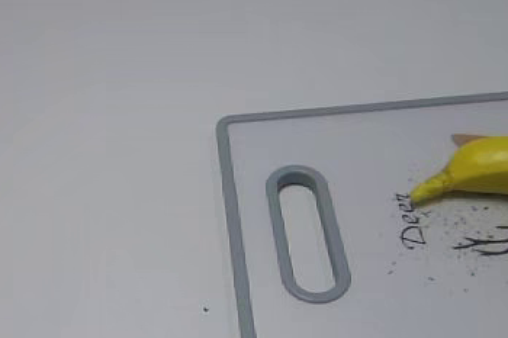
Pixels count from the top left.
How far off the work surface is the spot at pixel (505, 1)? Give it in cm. 0.0
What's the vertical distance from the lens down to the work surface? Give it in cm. 34.1
